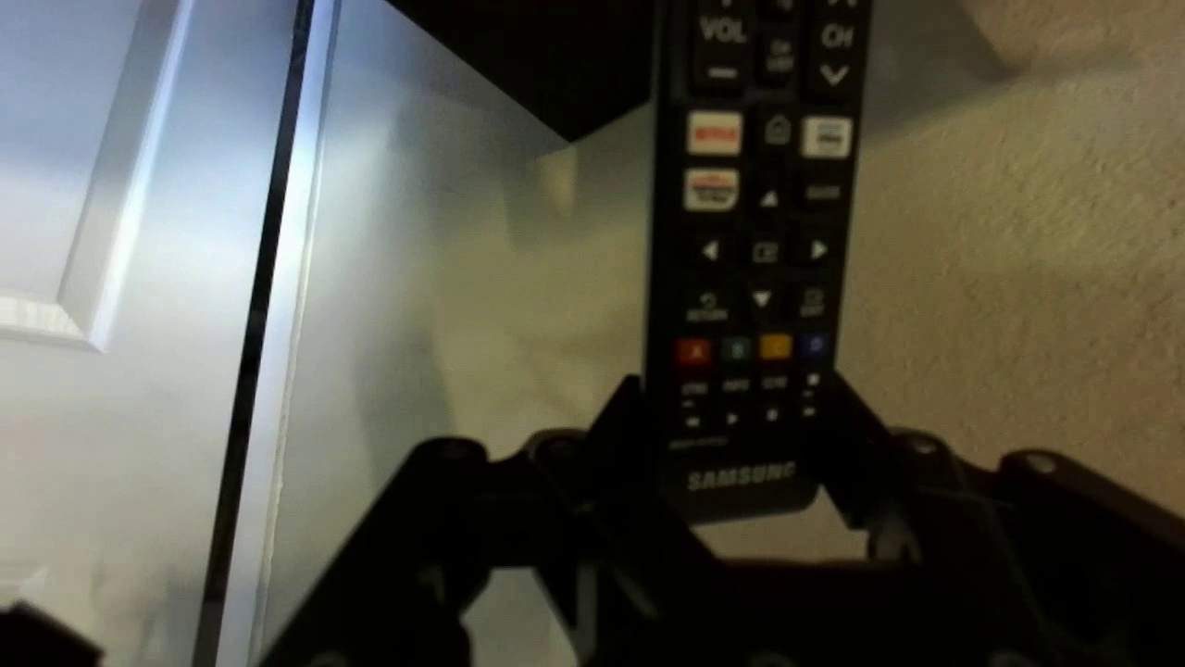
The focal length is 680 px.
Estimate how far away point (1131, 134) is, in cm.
27.3
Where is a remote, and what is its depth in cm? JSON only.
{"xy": [759, 58], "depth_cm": 12.4}
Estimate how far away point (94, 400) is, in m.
0.581
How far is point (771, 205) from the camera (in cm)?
13.2
